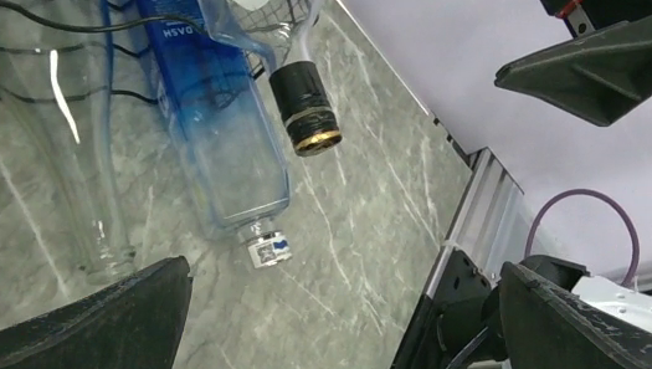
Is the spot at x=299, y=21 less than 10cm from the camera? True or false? False
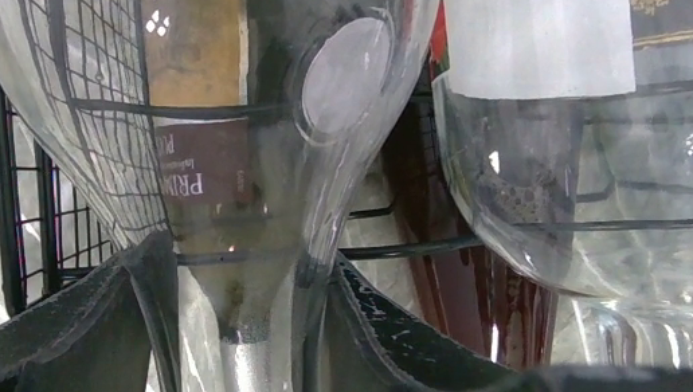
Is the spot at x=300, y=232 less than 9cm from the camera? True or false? False
